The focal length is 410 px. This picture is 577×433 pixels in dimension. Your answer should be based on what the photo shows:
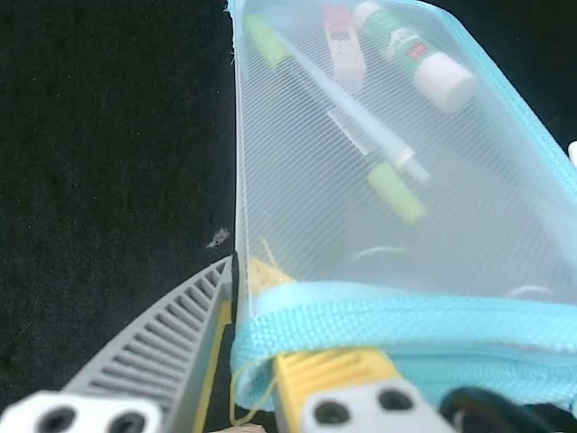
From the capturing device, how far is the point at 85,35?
0.226m

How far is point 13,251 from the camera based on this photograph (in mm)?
245

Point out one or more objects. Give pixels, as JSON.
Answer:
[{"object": "white cap", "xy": [444, 83]}, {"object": "teal zip band", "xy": [397, 321]}]

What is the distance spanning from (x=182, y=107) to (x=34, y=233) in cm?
11.5

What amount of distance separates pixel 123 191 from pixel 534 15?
261mm

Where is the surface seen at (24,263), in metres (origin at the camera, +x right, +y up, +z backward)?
(-0.152, -0.032, -0.246)

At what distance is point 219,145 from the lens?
0.789 ft

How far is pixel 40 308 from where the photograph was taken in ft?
0.821

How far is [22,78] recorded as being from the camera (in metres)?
0.228

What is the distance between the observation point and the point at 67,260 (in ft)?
0.811

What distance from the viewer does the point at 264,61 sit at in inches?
8.65

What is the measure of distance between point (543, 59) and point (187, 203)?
8.95 inches

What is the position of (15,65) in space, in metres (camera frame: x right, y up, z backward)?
(-0.146, 0.080, -0.227)

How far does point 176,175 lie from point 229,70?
68 mm

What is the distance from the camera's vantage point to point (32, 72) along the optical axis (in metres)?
0.228
